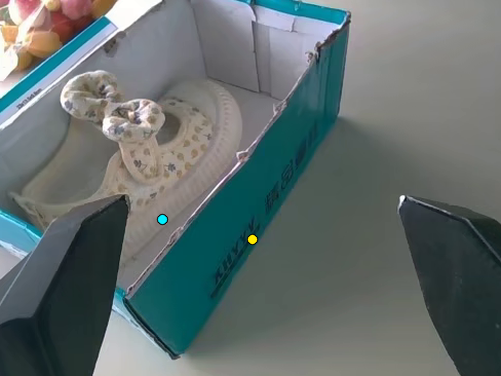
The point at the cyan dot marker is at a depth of 26 centimetres.
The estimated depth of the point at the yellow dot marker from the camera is 25 centimetres.
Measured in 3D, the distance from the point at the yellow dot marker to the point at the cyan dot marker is 6 centimetres.
